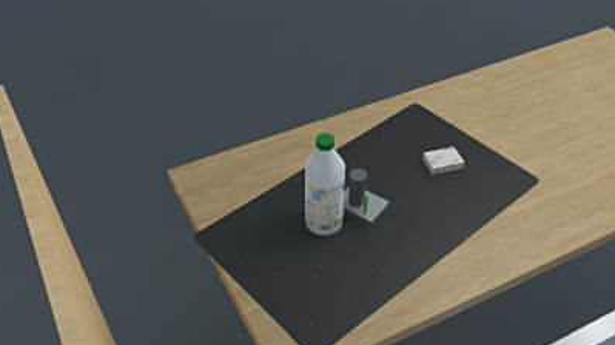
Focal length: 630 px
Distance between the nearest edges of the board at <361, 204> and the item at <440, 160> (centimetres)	12.8
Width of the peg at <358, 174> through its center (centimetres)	3.1
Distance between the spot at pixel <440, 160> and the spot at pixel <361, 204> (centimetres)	20.3
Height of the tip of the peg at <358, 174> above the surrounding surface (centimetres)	6.9
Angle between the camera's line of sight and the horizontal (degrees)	43
